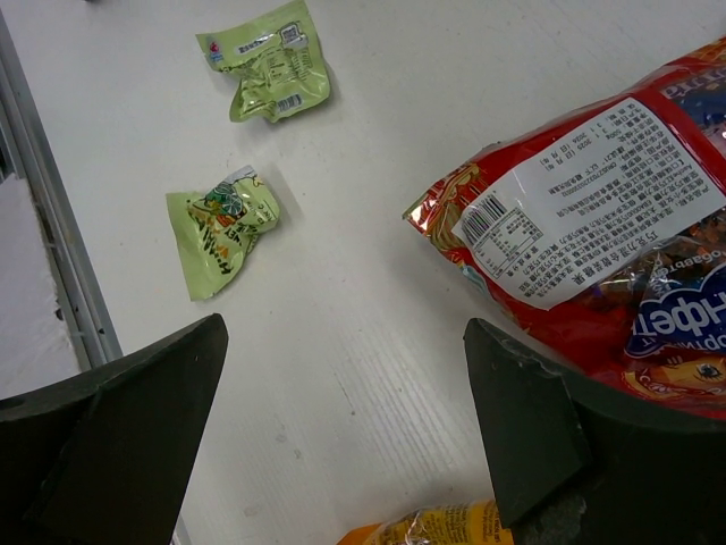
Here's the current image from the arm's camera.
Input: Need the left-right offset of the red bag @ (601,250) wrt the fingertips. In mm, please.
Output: Right 102mm.
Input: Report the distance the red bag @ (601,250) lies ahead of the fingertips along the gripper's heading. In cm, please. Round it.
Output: 4cm.
